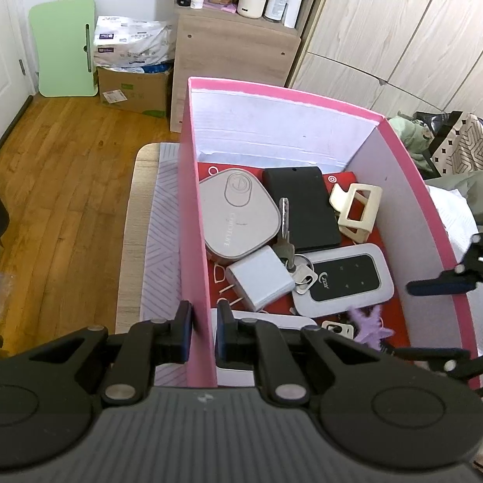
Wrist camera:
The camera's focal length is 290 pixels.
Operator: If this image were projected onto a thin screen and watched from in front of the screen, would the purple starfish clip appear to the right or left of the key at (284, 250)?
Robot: Right.
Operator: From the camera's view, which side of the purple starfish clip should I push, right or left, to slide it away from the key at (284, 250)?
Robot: Left.
